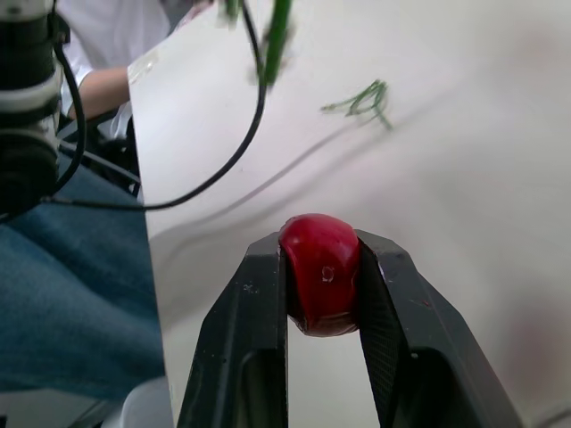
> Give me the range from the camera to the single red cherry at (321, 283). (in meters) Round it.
0.08
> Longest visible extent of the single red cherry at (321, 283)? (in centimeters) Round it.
3
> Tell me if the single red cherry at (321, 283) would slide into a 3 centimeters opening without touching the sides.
Yep.
